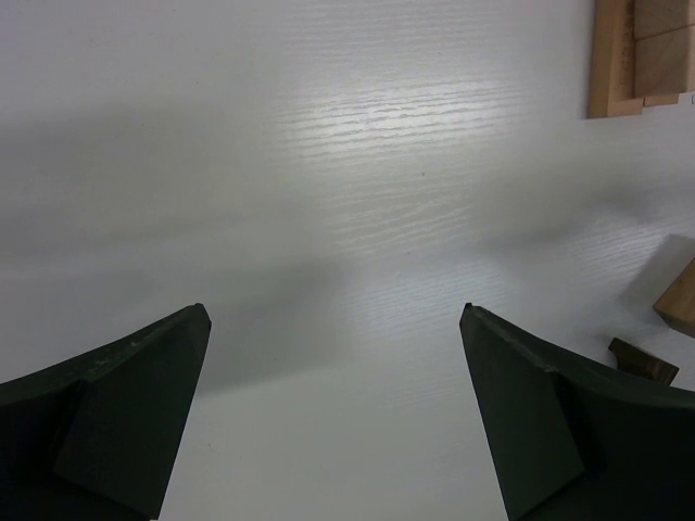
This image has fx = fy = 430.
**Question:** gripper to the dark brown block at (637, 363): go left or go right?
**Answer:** right

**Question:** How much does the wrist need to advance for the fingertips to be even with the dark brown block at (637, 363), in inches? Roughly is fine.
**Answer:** 2 in

